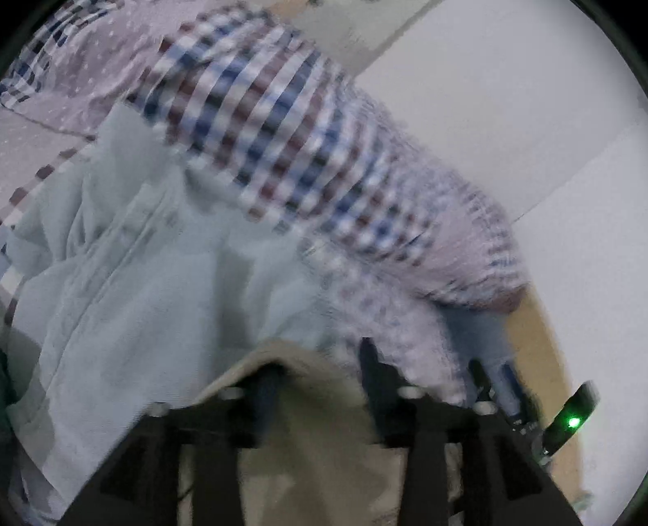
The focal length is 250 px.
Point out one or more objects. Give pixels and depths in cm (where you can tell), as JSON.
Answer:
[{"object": "green light", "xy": [572, 421]}, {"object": "beige garment", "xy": [307, 426]}, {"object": "pale blue garment", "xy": [130, 307], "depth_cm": 11.5}]

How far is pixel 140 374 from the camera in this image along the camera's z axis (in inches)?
3.92

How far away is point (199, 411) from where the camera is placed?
6.3cm

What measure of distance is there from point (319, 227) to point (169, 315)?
1.123ft

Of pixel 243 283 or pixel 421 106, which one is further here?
pixel 421 106

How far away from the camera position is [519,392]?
20.5 centimetres

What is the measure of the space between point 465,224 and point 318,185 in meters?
0.39

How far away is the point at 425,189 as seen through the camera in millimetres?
495

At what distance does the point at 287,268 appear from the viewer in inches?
10.67

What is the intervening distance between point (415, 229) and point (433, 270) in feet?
0.49

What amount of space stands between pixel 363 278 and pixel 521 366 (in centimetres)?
79.0

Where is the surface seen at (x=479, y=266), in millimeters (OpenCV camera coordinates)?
(425, 3, 595)

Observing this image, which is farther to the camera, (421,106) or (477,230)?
(421,106)

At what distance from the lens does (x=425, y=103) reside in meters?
0.70

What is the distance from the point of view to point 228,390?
75 millimetres

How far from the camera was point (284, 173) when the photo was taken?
1.285 feet

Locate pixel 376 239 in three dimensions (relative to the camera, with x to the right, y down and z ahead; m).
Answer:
(0.105, -0.047, 0.496)

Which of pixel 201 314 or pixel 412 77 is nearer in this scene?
pixel 201 314
